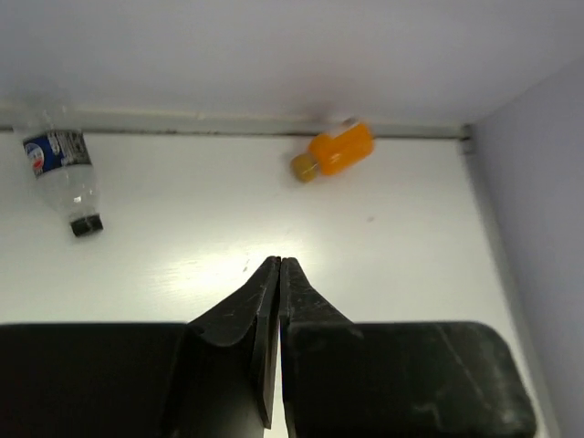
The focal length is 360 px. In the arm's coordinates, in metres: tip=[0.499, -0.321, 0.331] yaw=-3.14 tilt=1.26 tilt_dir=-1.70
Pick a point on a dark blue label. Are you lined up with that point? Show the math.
Dark blue label: at (56, 150)
Spot straight below the gripper: (192, 320)
Offset right in the image ≈ -0.160 m
Offset up in the image ≈ 0.161 m
Image right, in the arm's axes = (cos(yaw), sin(yaw)) = (cos(-3.14), sin(-3.14)) = (-1.000, -0.002)
Image up, in the arm's axes = (-sin(yaw), cos(yaw)) = (0.002, -1.000)
Move = offset right × image right + offset up × image up = -0.160 × (-1.000, -0.002) + 0.161 × (0.002, -1.000) = (0.160, -0.161) m
Goal = tip + move = (0.499, -0.321) + (0.160, -0.161) = (0.659, -0.482) m
Distance to move = √(0.160² + (-0.161)²) = 0.227 m
Lined up (within 0.02 m)? 0.227 ≥ 0.02, so no
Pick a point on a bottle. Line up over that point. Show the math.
Bottle: at (335, 150)
Spot straight below the gripper: (192, 320)
Offset right in the image ≈ 0.164 m
Offset up in the image ≈ 0.226 m
Image right, in the arm's axes = (cos(yaw), sin(yaw)) = (cos(-3.14), sin(-3.14)) = (-1.000, -0.002)
Image up, in the arm's axes = (-sin(yaw), cos(yaw)) = (0.002, -1.000)
Move = offset right × image right + offset up × image up = 0.164 × (-1.000, -0.002) + 0.226 × (0.002, -1.000) = (-0.164, -0.226) m
Goal = tip + move = (0.499, -0.321) + (-0.164, -0.226) = (0.335, -0.547) m
Distance to move = √((-0.164)² + (-0.226)²) = 0.279 m
Lined up before moving (within 0.02 m)? 0.279 ≥ 0.02, so no
